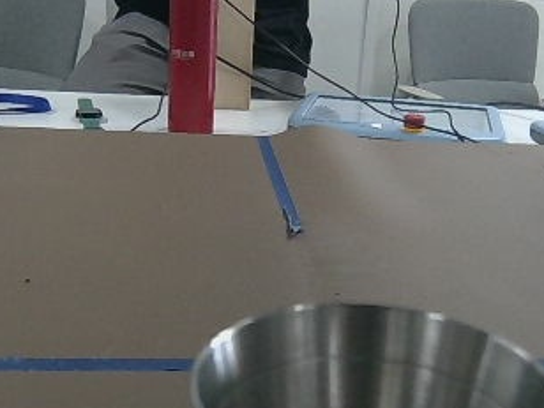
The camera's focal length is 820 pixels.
The surface at (212,385) has a depth from the camera of 0.16 m.
Measured from the camera, the surface at (71,37) is 2.09 m away.
The camera is separated from the surface at (507,39) by 2.47 m.
The range from the camera to the surface at (431,108) is 1.25 m.
In this image, the depth of the surface at (226,205) is roughly 0.54 m.
From the viewpoint of this photo, the surface at (507,25) is 2.46 m away.
The camera sees the surface at (483,400) at a depth of 0.17 m.
A straight line from the surface at (483,400) to the surface at (507,25) would be 2.45 m long.
